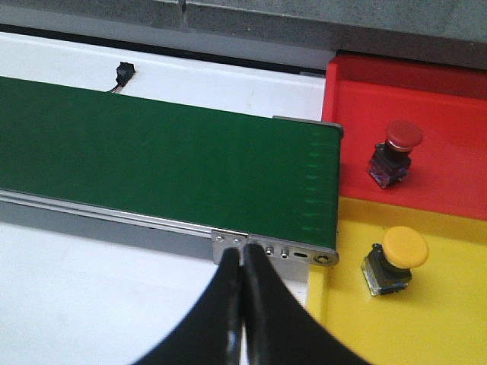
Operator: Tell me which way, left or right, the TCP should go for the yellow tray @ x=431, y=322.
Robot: It's right for the yellow tray @ x=431, y=322.
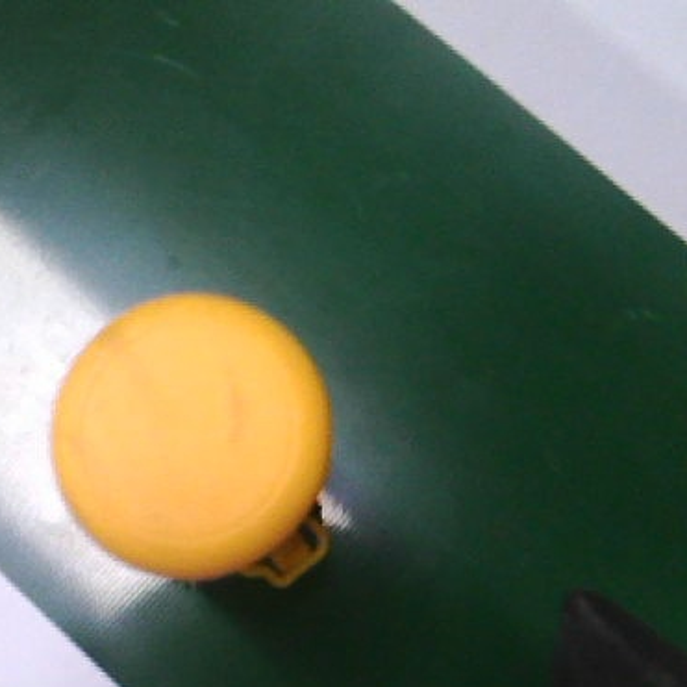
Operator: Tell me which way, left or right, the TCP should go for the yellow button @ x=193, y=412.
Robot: It's left for the yellow button @ x=193, y=412.
